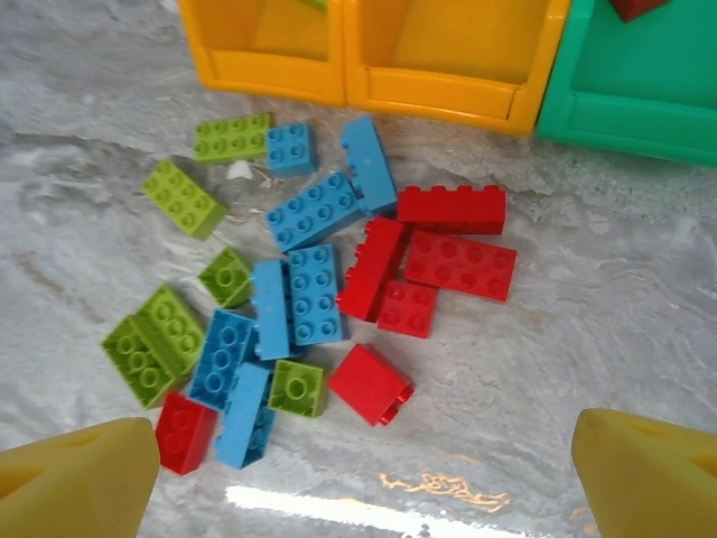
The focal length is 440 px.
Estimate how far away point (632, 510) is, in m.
0.07
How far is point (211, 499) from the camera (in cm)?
30.2
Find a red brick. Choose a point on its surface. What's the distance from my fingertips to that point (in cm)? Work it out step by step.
Where the fingertips would meet: pixel (365, 435), depth ≈ 9.3 cm
Red brick: pixel (371, 385), depth ≈ 25.6 cm
Ahead = object depth - fingertip depth = 25.6 - 9.3 = 16.3 cm
Right of the fingertips ≈ 0.6 cm
Down from the fingertips ≈ 3.2 cm
Total distance = √(ahead² + right² + down²) = √(16.3² + 0.6² + 3.2²) = 16.6 cm
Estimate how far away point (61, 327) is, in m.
0.36
